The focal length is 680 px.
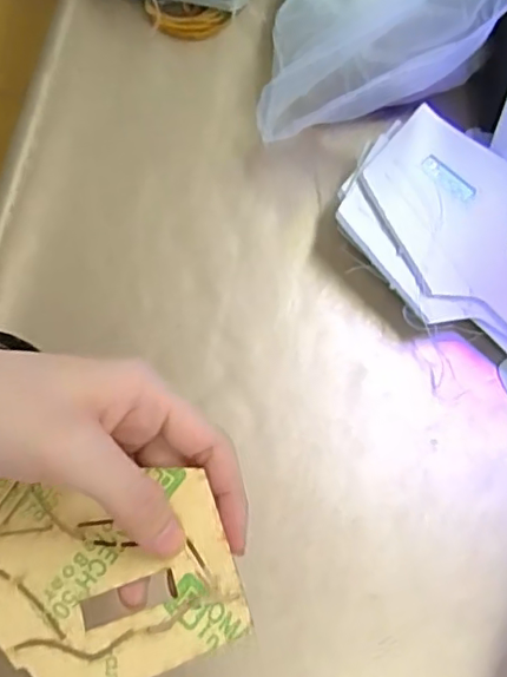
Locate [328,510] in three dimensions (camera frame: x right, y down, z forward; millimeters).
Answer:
(41, 94, 369)

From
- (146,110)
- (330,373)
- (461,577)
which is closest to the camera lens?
(461,577)

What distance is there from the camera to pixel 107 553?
260 millimetres

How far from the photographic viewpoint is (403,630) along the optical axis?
1.145 feet

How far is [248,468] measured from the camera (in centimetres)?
37.6

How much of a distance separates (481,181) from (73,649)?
317mm

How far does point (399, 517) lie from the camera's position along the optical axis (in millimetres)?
365

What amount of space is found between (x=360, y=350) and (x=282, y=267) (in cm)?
6.9

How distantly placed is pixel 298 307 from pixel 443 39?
0.16m

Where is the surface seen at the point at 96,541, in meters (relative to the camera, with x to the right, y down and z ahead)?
(-0.059, 0.077, 0.263)

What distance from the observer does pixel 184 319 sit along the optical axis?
39.9 cm

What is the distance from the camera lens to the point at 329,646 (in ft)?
1.15

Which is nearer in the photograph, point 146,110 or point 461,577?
point 461,577

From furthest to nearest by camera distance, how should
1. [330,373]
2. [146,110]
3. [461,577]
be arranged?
1. [146,110]
2. [330,373]
3. [461,577]

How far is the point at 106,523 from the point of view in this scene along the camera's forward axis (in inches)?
10.44

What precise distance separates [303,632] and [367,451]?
0.331ft

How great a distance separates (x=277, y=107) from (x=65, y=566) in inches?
10.78

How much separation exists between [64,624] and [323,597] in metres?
0.15

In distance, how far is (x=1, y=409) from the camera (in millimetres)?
229

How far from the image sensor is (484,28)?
13.12 inches

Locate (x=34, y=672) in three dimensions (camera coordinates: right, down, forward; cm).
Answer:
(-7.7, 11.8, 24.6)

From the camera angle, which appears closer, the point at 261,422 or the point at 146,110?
the point at 261,422

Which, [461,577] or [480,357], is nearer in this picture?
[461,577]
